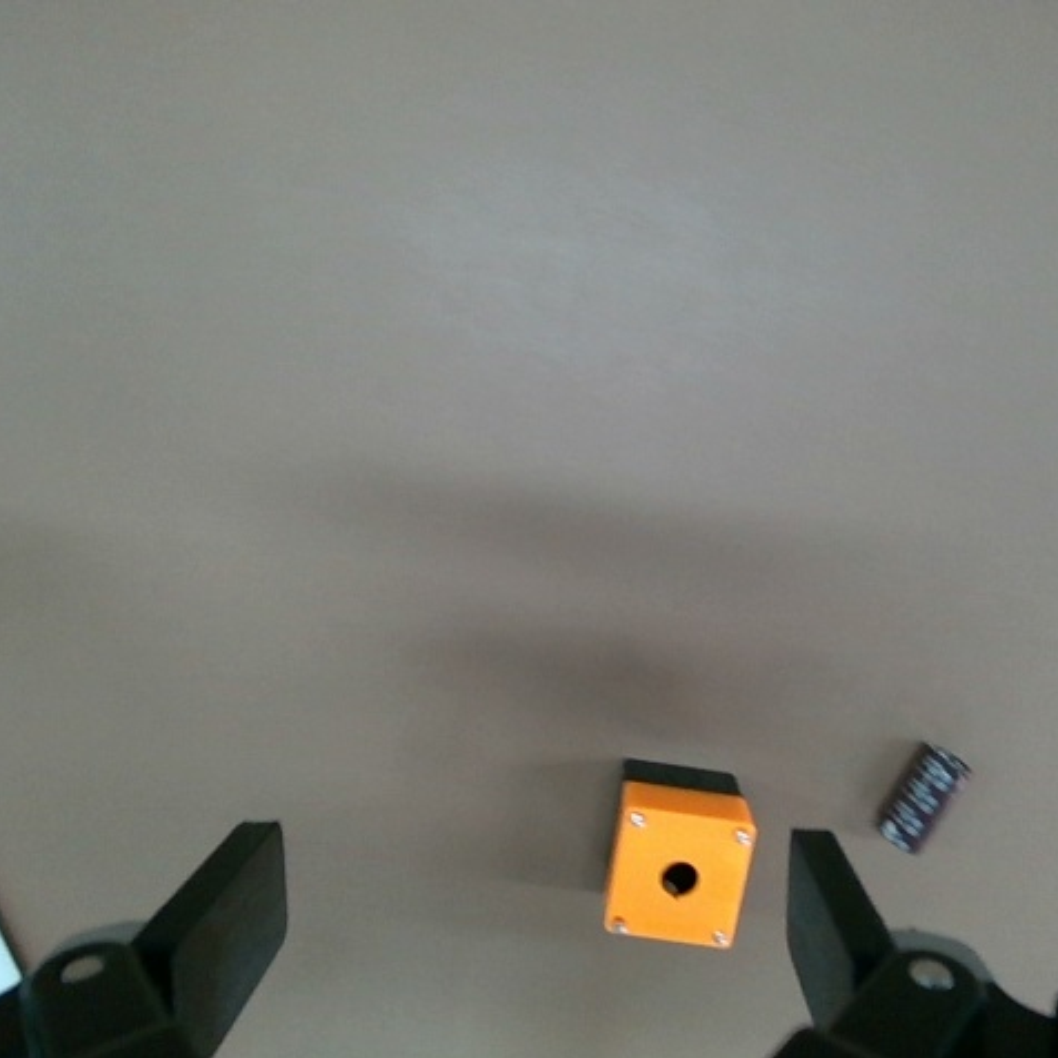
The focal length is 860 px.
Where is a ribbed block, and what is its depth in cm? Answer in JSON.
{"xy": [923, 796], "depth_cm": 51.1}
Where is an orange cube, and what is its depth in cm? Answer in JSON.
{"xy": [679, 854], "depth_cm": 47.4}
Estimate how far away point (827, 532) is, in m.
0.502
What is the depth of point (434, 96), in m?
0.456
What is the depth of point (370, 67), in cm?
45.2
